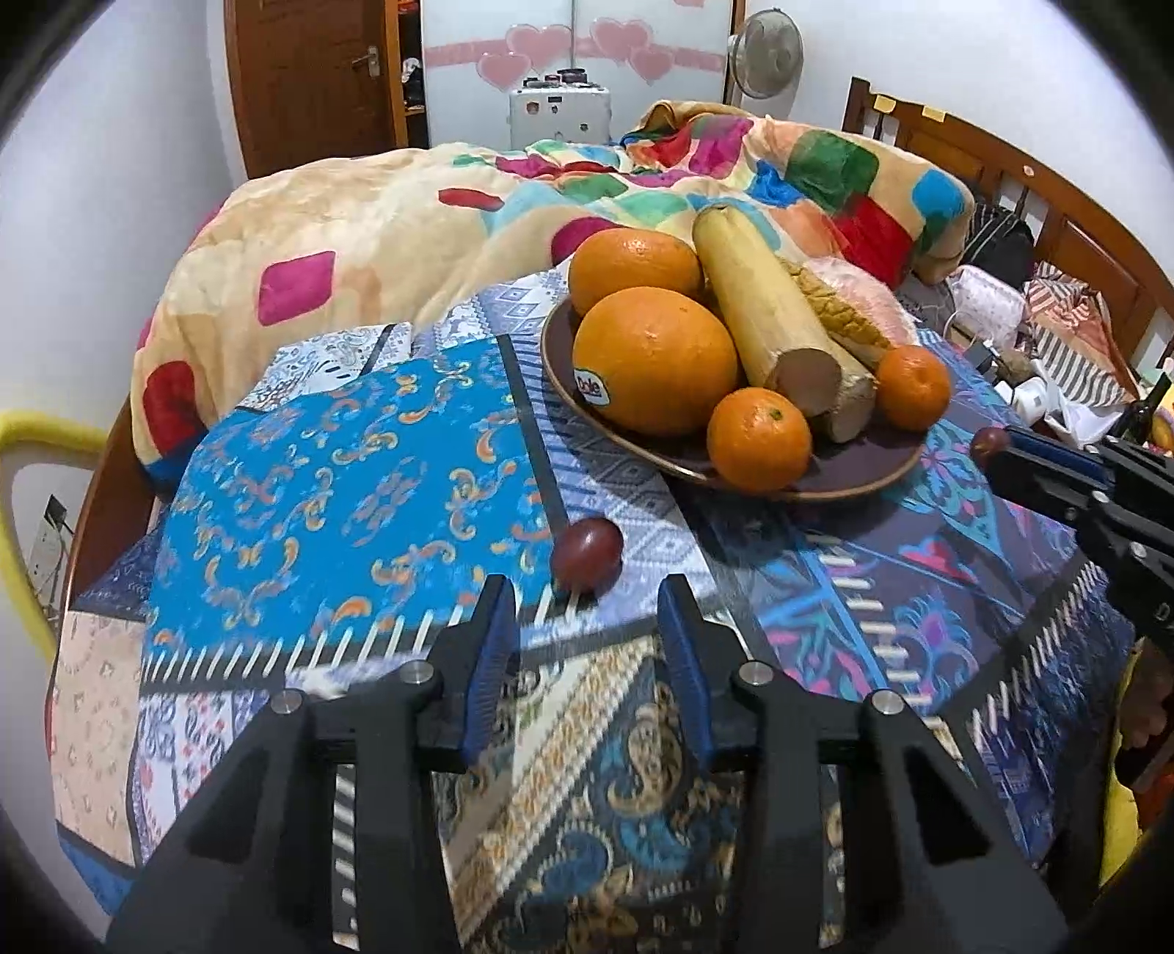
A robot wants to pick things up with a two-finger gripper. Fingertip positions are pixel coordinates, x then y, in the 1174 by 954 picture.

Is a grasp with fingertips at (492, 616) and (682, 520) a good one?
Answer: No

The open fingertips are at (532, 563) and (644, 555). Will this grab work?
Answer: Yes

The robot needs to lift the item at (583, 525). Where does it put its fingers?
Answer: [[519, 559], [657, 557]]

